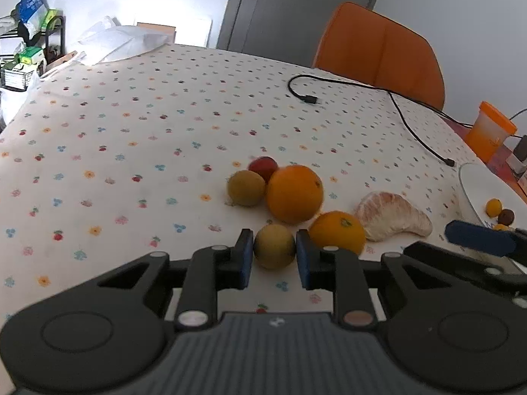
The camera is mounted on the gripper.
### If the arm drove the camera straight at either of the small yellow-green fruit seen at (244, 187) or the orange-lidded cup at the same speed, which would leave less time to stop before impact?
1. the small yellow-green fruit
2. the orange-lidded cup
1.

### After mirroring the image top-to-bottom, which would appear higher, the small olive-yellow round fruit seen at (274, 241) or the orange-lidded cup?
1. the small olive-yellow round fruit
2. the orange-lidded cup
1.

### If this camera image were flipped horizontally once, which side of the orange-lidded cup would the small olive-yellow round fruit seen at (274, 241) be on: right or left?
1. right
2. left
1.

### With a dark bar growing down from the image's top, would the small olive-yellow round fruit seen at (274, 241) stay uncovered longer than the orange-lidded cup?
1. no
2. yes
2.

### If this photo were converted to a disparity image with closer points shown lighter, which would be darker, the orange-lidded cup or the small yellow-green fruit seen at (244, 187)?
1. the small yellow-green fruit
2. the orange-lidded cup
2.

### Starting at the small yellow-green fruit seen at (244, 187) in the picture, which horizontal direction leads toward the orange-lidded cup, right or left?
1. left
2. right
2.

